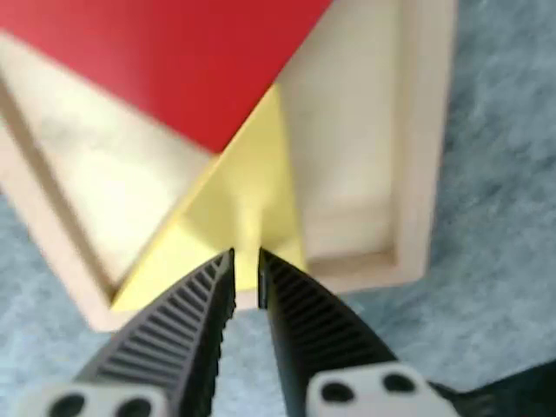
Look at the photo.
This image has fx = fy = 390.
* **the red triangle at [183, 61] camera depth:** 0.101 m
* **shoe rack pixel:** not found
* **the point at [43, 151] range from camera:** 0.115 m
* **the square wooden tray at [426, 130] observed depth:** 0.117 m
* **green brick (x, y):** not in the image
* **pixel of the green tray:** not in view
